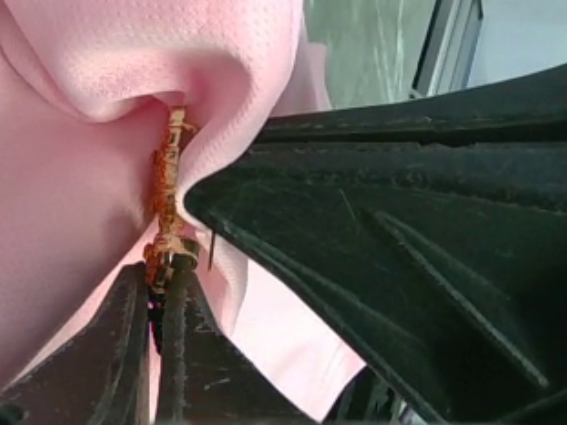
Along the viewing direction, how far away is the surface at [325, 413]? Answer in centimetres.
33.6 centimeters
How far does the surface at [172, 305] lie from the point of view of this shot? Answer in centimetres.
11.7 centimeters
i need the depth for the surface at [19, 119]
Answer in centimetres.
14.5 centimeters
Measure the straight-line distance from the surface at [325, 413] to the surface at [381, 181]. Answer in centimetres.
22.9 centimeters
